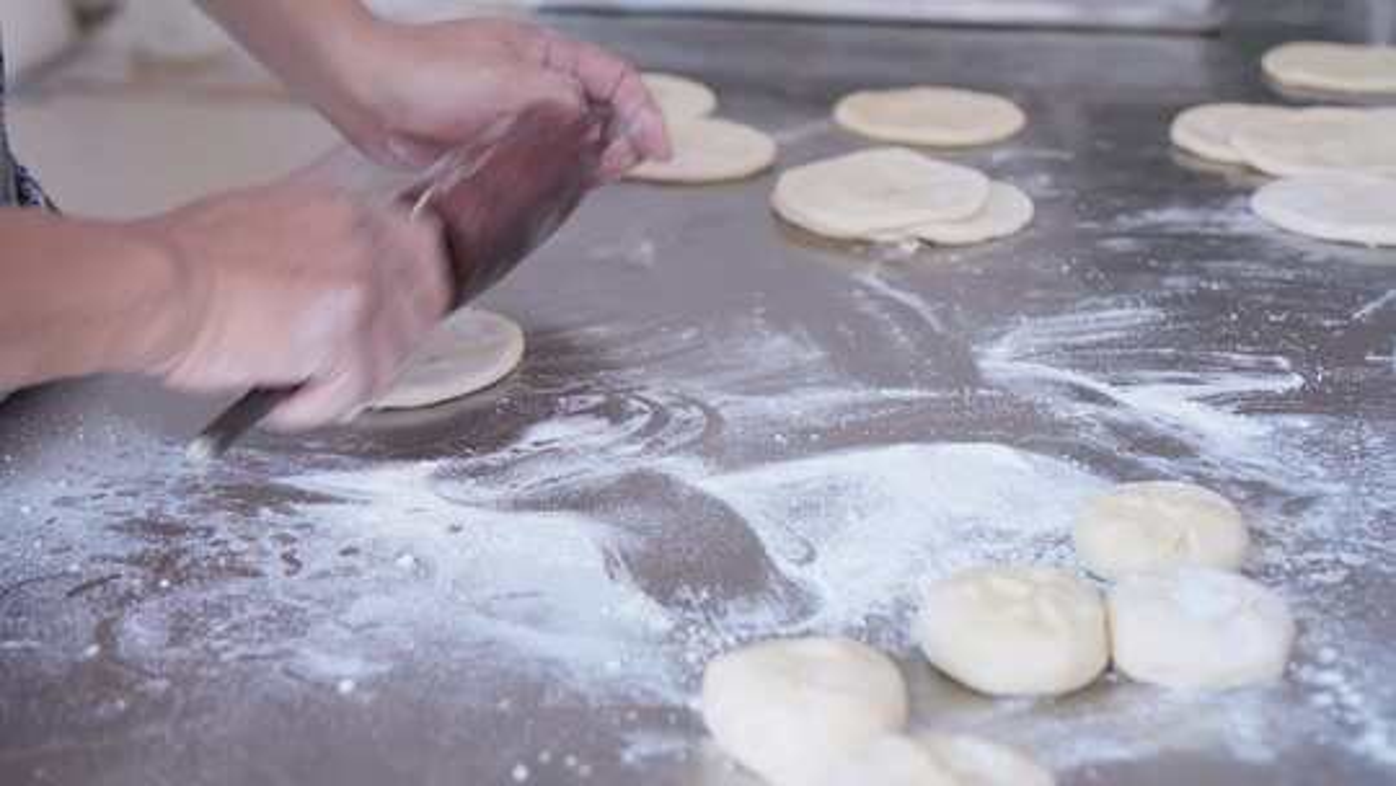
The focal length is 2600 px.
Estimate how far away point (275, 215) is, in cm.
86.7
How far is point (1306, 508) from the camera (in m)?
0.970
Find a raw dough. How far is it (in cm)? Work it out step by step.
Location: (877, 192)
Edges: (771, 197), (988, 187)
Span in pixels = √((988 - 771)² + (197 - 187)²) = 217 px
Real span ≈ 10.0 cm
Distance = focal length · real span / span in pixels = 2600 · 10.0 / 217 = 119.8 cm
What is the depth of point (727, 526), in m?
0.967
